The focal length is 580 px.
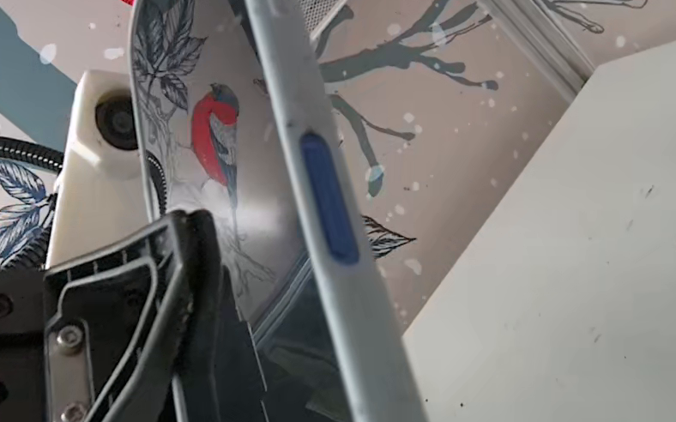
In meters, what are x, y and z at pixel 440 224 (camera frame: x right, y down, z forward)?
(0.140, 0.018, 0.826)

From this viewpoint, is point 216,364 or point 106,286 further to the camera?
point 106,286

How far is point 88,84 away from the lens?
20.6cm

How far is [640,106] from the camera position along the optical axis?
657mm

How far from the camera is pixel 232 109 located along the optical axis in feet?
0.36

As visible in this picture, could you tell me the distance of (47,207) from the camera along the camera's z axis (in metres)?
0.68

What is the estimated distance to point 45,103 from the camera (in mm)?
684

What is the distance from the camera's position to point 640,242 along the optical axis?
20.11 inches

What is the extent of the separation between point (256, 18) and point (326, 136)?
0.02m

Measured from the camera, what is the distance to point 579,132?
728 millimetres

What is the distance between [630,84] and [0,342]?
2.355ft

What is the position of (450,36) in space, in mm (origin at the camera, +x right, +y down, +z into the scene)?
(153, -227, 825)

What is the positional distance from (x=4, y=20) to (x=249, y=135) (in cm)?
71.5

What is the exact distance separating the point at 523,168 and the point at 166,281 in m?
0.71

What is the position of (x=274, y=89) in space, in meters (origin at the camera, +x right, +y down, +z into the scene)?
(-0.010, -0.018, 0.092)

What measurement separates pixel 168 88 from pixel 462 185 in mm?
720

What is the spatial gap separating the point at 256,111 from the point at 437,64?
75.8 cm

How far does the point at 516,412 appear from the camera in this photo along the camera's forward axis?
488 millimetres

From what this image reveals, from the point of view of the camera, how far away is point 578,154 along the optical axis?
0.69 m
